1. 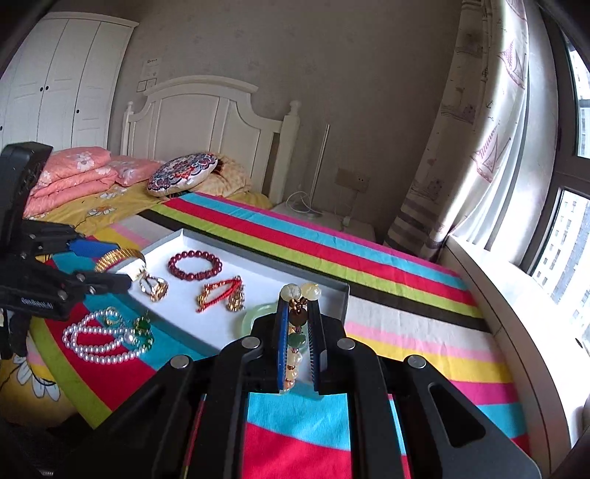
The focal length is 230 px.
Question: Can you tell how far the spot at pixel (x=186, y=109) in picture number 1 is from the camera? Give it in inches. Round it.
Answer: 47 inches

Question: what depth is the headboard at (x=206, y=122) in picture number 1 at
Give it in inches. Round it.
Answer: 47 inches

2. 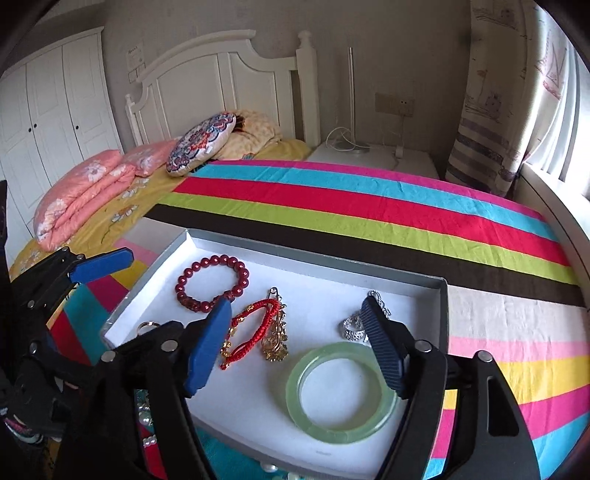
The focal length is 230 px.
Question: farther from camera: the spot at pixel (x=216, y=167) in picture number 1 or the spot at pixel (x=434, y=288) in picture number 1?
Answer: The spot at pixel (x=216, y=167) in picture number 1

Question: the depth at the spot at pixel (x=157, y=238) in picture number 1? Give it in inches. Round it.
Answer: 15 inches

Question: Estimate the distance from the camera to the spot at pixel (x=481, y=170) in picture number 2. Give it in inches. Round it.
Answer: 21 inches

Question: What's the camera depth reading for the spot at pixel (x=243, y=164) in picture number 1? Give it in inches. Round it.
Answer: 49 inches

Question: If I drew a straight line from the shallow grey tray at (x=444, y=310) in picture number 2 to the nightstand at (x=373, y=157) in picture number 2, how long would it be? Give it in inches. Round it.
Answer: 31 inches

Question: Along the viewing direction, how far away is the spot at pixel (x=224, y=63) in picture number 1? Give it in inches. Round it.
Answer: 41 inches

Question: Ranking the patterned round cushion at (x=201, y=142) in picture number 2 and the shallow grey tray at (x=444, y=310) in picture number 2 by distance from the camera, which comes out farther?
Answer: The patterned round cushion

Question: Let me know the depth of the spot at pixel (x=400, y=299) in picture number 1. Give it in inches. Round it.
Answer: 14 inches

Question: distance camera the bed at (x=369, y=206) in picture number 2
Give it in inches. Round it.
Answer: 12 inches

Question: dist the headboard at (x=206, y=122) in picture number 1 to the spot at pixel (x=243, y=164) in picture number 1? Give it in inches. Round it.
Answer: 15 inches

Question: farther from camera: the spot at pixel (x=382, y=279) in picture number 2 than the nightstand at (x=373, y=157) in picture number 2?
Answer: No

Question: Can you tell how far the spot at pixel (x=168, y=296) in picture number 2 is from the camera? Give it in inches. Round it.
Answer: 9 inches

